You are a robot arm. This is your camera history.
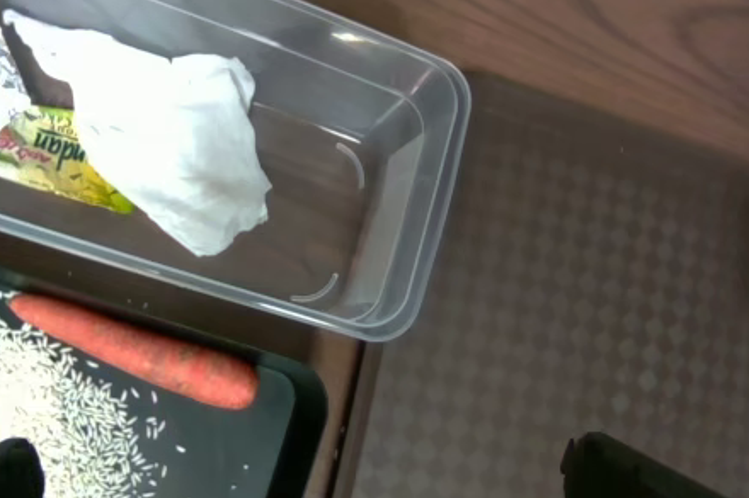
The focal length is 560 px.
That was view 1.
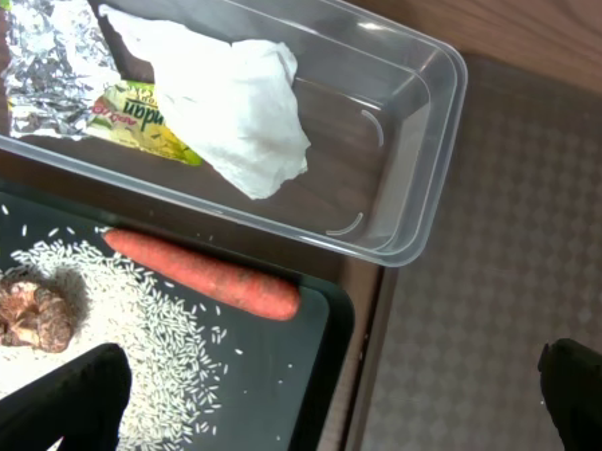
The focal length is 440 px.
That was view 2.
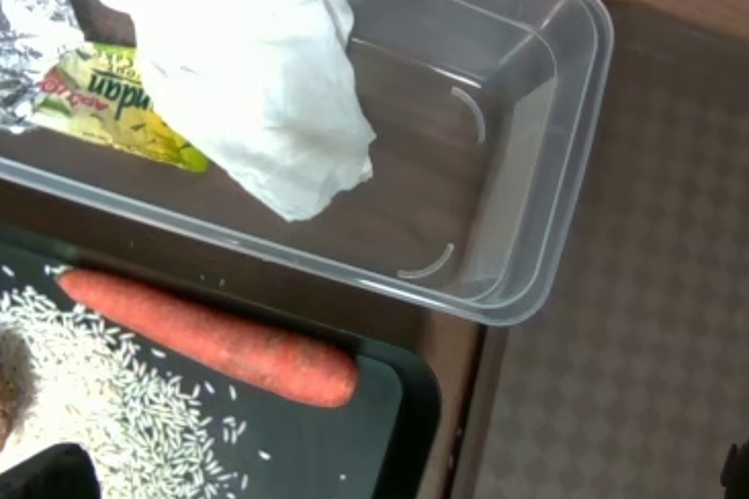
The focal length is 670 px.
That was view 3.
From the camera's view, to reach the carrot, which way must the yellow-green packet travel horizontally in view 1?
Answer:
right
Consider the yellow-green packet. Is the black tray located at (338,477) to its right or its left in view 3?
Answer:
right
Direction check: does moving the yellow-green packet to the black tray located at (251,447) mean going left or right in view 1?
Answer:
right
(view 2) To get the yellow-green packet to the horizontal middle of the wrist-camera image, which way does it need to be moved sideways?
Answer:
right
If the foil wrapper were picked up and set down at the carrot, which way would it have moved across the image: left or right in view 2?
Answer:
right
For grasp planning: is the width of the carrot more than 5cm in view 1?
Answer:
no
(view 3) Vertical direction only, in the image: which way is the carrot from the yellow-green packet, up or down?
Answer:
down
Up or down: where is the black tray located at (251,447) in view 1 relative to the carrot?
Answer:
down
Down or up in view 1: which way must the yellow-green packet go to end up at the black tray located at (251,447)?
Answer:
down
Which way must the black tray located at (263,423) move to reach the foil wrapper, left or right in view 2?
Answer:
left
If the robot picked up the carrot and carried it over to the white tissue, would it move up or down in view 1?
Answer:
up
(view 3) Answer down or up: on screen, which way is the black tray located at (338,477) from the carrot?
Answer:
down
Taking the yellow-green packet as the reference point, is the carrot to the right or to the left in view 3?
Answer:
right
